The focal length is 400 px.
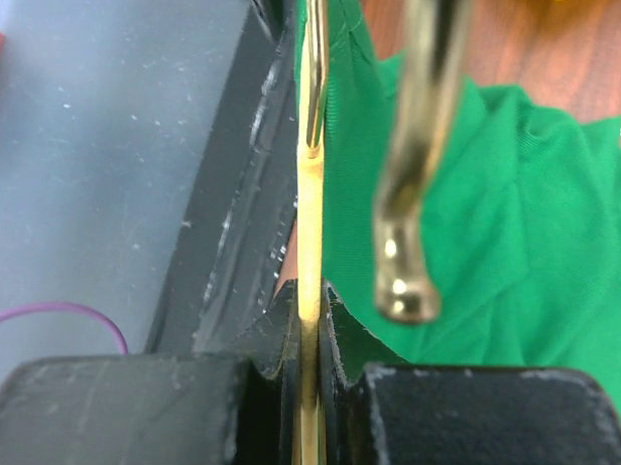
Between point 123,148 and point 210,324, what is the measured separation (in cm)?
21.5

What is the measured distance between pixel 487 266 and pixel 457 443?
25.6 cm

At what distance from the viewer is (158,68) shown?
1.401 ft

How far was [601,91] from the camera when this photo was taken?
0.290 metres

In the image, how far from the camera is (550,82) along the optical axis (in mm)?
302

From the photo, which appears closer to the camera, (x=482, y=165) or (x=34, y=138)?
(x=482, y=165)

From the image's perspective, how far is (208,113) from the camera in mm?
397

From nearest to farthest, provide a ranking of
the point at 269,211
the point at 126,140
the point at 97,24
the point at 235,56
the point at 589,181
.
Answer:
the point at 589,181 → the point at 269,211 → the point at 235,56 → the point at 126,140 → the point at 97,24

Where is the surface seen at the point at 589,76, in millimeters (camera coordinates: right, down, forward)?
(209, -117, 294)

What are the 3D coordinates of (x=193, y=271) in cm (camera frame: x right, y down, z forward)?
(-11.1, 3.7, 37.6)

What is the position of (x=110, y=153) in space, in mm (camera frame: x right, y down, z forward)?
(-217, -86, 431)

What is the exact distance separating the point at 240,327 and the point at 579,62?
34.6 centimetres

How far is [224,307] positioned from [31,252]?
25.7 cm

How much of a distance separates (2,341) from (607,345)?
0.574m

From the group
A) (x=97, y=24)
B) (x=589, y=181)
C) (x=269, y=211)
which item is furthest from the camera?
(x=97, y=24)

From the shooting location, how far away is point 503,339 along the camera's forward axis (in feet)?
0.832

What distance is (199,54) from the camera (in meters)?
0.412

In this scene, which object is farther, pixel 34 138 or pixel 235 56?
pixel 34 138

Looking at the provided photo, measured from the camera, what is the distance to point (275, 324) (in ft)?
0.319

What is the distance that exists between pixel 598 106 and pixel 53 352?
546 millimetres

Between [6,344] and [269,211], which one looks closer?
[269,211]

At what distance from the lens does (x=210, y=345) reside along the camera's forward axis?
36.1 centimetres

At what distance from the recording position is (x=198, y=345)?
364mm
